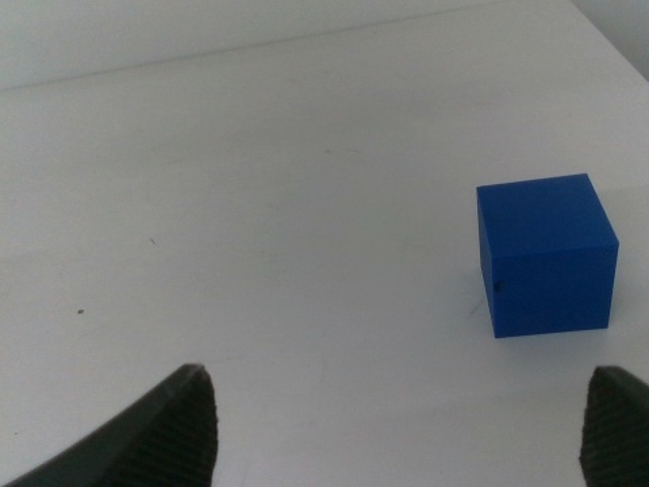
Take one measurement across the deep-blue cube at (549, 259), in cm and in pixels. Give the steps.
Actual span ≈ 6.9 cm
Endpoints: (542, 179), (556, 331)
Span in the image = √((556 − 542)² + (331 − 179)²) = 153 px
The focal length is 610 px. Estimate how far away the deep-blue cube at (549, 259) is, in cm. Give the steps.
Distance from the camera = focal length × actual span / span in the image = 610 × 6.9 / 153 = 27.5 cm
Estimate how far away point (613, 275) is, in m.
0.253
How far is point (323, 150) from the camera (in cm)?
43.4
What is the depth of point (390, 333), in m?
0.294
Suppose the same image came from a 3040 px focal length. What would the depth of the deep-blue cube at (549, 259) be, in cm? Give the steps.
Distance from the camera = focal length × actual span / span in the image = 3040 × 6.9 / 153 = 137.1 cm
